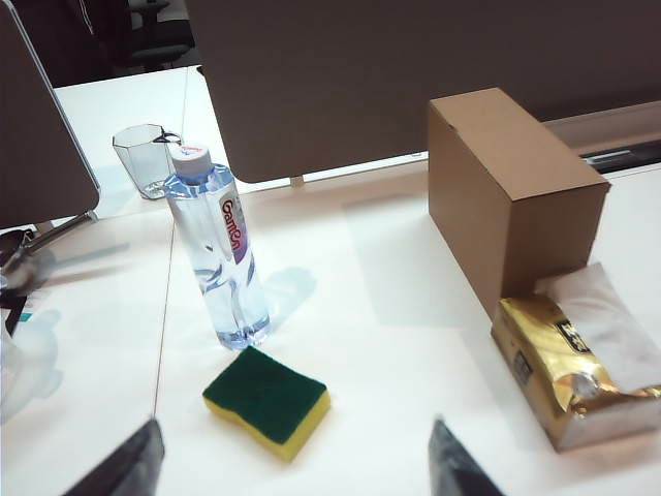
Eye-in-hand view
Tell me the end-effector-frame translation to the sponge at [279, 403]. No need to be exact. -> left: 5cm, down: 26cm and forward: 25cm
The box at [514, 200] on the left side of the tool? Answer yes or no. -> no
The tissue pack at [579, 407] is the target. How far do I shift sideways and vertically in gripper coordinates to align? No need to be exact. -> right: 20cm and down: 22cm
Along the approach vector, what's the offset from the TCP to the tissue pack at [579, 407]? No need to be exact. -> approx. 21cm
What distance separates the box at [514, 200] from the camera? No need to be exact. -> approx. 41cm
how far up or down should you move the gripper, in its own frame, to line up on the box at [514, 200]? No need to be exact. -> down: 8cm
